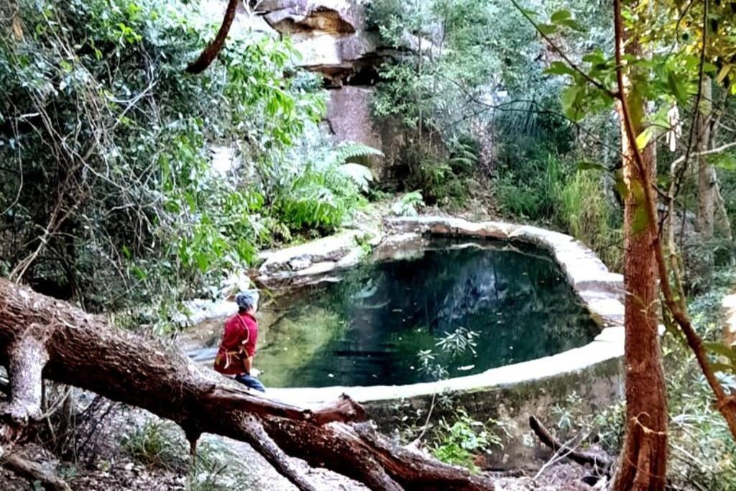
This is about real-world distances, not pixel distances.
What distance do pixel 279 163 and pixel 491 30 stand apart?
1021 centimetres

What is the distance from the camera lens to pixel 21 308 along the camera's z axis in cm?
212

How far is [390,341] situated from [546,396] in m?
2.23

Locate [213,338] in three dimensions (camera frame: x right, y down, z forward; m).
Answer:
(-1.40, 0.84, 5.89)

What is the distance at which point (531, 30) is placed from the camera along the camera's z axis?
12016 mm

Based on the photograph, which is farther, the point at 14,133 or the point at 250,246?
the point at 250,246

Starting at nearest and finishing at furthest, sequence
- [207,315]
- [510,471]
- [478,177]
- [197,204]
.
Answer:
[197,204], [510,471], [207,315], [478,177]

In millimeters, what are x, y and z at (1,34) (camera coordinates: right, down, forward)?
(-1348, -778, 2395)

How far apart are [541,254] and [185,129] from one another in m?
7.66

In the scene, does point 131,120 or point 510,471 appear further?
point 510,471

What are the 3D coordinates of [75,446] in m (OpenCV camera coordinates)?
(-1.26, 0.87, 2.81)

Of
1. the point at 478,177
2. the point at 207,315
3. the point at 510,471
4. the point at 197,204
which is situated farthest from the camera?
the point at 478,177

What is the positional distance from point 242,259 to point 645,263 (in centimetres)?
199

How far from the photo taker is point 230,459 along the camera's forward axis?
3.06 meters

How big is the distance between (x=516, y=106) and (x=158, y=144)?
409 inches

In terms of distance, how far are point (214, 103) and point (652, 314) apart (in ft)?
7.02

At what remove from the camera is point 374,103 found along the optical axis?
485 inches

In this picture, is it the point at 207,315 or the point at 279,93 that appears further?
the point at 207,315

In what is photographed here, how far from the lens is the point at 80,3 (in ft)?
8.87

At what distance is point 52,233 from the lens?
2.70 m

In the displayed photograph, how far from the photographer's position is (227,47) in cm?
304

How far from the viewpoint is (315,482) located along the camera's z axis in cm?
320

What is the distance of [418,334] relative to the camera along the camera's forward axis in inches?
264
